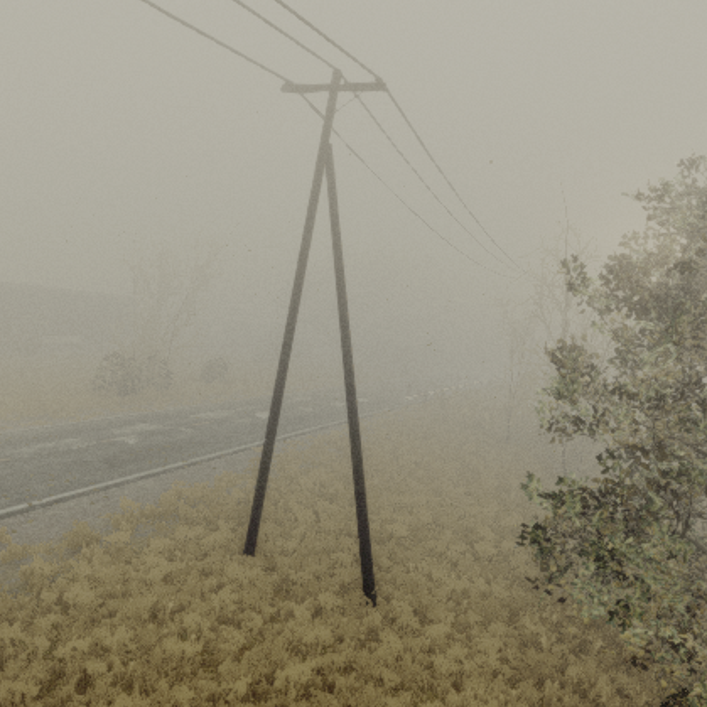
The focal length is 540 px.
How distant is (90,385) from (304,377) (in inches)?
851

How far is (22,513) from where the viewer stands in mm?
15058

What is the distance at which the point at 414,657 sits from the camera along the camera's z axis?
424 inches

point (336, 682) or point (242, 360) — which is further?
point (242, 360)

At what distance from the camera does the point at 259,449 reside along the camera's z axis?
24.2 metres

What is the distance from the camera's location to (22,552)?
12915mm

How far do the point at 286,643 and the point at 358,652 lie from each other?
1.89 meters

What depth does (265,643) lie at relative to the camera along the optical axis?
1000cm

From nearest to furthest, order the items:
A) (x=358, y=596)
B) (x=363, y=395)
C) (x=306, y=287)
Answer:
1. (x=358, y=596)
2. (x=363, y=395)
3. (x=306, y=287)

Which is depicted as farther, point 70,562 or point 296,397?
point 296,397

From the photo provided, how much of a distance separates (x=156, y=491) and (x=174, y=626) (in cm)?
798

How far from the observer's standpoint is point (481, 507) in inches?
795

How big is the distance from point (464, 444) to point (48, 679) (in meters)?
24.3

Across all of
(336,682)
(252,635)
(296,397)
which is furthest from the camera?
(296,397)

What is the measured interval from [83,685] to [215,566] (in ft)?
13.3

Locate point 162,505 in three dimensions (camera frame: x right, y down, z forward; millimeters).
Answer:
(-5537, 4454, 16028)

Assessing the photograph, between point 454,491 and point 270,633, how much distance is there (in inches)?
458

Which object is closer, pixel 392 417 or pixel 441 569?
pixel 441 569

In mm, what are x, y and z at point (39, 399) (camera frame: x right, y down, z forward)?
(-15808, 2339, 27879)

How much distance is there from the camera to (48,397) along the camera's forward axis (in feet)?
95.4

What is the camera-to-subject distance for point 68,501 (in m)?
16.2
